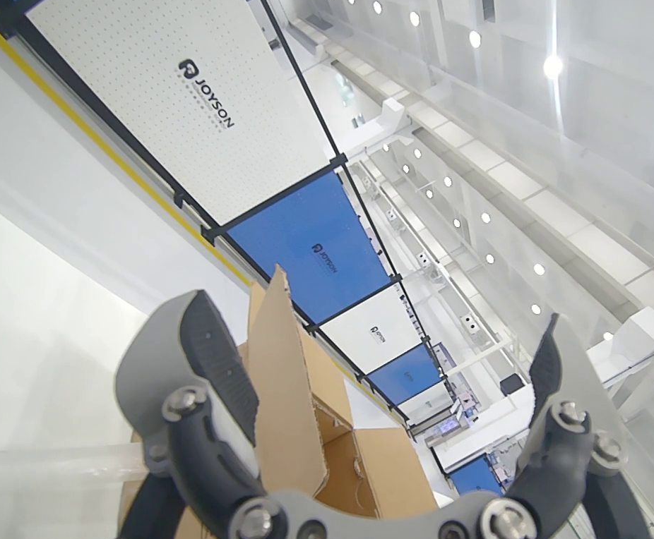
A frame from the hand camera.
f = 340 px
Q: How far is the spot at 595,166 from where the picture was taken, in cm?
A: 487.0 centimeters
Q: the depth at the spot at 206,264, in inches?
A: 97.2 inches
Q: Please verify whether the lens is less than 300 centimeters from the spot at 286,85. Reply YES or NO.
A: YES
